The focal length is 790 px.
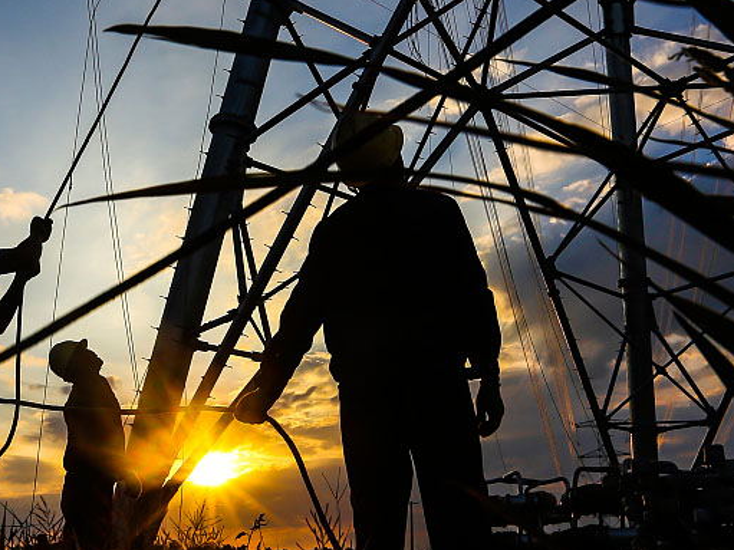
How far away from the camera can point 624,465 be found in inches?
295

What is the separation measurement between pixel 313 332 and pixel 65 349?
4641 millimetres

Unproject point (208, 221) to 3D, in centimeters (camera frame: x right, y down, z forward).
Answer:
(-87, -30, 428)

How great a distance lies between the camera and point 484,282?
316 cm

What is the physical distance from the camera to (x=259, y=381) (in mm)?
3372

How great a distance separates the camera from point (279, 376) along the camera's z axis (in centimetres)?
319

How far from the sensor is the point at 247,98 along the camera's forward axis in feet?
14.5

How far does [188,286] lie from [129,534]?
323 centimetres

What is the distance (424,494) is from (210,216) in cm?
196

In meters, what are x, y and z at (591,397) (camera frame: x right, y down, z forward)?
(1.61, 0.86, 5.85)

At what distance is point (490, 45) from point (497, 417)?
9.95ft

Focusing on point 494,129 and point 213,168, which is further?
point 213,168

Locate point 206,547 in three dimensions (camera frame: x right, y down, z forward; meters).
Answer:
(-0.51, 0.85, 2.57)

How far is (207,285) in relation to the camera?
15.0 ft

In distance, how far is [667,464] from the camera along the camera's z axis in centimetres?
634

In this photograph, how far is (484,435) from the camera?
11.0ft

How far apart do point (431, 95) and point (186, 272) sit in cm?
432

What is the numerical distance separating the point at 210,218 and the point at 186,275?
0.58m

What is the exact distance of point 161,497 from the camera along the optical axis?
4125 mm

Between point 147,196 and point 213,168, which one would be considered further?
point 213,168
